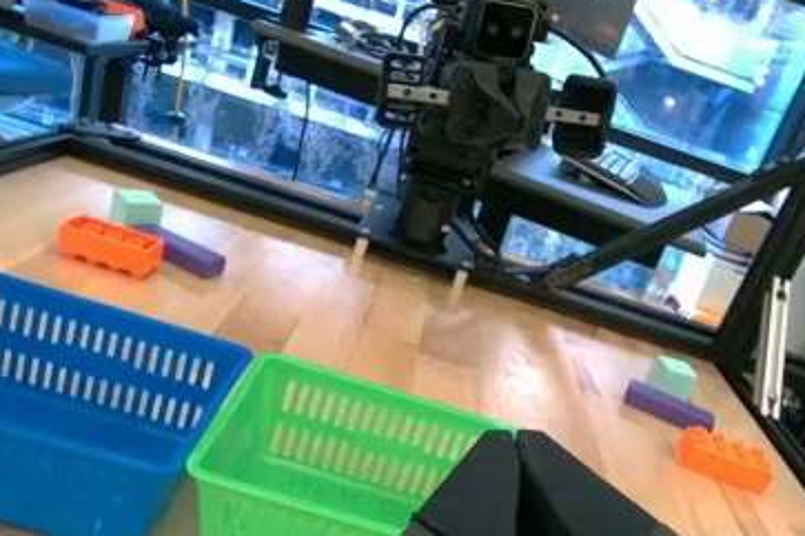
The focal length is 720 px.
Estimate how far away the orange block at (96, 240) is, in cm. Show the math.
Real size ≈ 7.4 cm
Endpoints: (60, 229), (161, 261)
Size in the image = sqrt((161 - 60)^2 + (261 - 229)^2) = 106 px
Depth = focal length * real size / size in the image = 720 * 7.4 / 106 = 50.3 cm
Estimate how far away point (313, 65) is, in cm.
116.0
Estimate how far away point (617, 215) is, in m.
1.090
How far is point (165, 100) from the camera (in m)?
2.752
